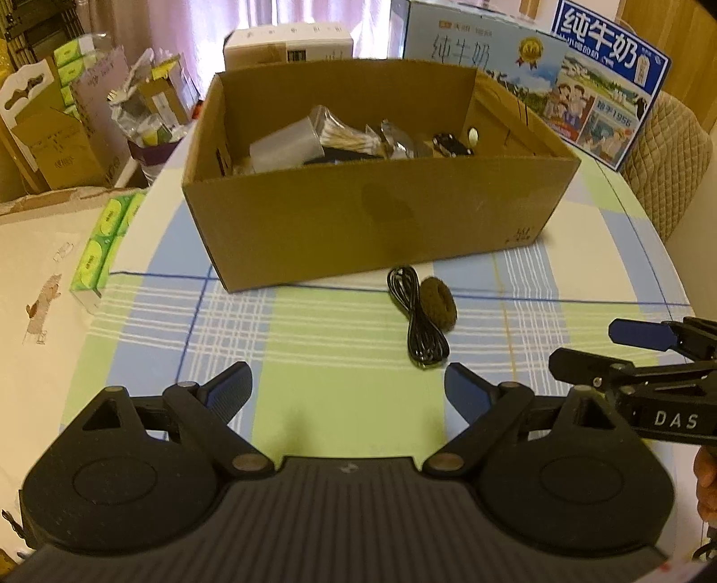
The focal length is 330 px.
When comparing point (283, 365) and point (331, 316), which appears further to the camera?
point (331, 316)

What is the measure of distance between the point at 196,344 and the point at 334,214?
0.521 ft

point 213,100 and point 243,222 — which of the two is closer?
point 243,222

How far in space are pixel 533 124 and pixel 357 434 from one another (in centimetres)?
34.1

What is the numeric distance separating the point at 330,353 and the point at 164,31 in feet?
5.133

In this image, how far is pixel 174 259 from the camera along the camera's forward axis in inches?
12.19

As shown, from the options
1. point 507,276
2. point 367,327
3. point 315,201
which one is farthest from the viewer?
point 507,276

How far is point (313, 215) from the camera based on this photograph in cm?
23.3

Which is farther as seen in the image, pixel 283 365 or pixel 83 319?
pixel 83 319

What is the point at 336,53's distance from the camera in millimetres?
376

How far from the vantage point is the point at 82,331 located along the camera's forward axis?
52.4 centimetres

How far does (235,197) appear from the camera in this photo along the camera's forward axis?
203 mm

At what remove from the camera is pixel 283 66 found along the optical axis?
30.9 cm

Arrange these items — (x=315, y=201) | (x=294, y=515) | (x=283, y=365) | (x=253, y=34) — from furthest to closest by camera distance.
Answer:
(x=253, y=34) > (x=283, y=365) > (x=315, y=201) > (x=294, y=515)

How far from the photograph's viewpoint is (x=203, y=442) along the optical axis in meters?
0.065

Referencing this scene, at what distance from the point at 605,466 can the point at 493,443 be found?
2.8 cm

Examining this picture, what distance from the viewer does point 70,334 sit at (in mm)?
517

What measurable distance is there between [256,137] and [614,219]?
0.533m

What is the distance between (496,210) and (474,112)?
0.205 metres

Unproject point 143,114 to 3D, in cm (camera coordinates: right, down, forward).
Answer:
(-62.5, -51.7, 77.6)

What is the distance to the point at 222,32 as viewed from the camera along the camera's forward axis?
1.032 meters

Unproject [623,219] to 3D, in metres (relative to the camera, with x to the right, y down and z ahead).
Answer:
(0.437, -0.104, 0.393)

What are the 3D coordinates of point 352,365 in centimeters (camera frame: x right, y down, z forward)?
(0.2, 6.4, 26.2)
